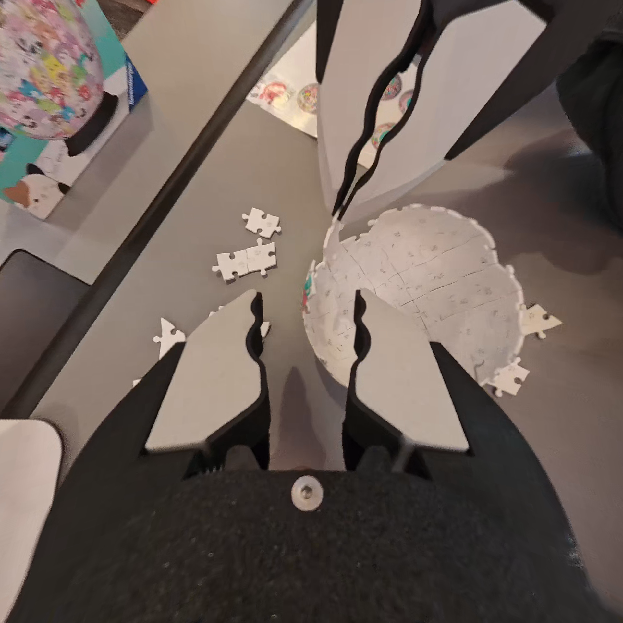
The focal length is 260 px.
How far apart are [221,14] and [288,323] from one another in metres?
0.404

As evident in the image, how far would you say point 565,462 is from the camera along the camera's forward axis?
8.59 inches

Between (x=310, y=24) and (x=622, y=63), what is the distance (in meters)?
0.321

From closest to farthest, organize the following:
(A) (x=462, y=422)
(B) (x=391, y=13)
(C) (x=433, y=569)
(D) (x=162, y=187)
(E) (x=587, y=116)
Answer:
(C) (x=433, y=569) → (A) (x=462, y=422) → (B) (x=391, y=13) → (E) (x=587, y=116) → (D) (x=162, y=187)

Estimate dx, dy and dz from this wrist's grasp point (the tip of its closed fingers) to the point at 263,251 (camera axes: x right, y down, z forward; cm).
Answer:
(-4.6, -4.9, 11.4)

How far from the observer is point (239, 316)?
105mm

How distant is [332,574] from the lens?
40mm

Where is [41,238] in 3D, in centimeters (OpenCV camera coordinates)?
(-27.6, -7.4, 26.7)

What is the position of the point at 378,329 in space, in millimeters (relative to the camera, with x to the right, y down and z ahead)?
(25, 7, 97)

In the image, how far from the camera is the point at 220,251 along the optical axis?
262 millimetres

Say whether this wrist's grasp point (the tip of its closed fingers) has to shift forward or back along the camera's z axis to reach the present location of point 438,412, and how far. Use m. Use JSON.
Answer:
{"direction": "back", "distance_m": 0.075}

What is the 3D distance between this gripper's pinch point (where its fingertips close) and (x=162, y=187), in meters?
0.241

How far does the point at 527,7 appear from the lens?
0.077 meters

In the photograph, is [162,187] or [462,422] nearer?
[462,422]

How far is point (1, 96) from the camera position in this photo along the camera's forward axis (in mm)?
207

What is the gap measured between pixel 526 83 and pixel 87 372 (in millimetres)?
340

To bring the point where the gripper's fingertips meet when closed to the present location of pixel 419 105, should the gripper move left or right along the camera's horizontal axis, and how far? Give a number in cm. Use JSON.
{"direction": "right", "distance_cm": 4.2}

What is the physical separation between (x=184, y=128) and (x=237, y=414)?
13.64 inches

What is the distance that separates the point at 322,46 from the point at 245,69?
29.1cm

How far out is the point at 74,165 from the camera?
27.2cm

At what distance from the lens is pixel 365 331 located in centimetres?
9.7

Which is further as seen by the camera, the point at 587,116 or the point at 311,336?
the point at 587,116

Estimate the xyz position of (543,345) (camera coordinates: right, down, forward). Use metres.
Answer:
(0.211, 0.031, 0.239)

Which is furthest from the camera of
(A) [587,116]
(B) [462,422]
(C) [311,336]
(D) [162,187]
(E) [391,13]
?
(D) [162,187]

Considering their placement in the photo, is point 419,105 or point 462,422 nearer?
point 462,422

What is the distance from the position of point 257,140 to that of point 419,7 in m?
0.242

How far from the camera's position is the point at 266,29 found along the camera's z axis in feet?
1.057
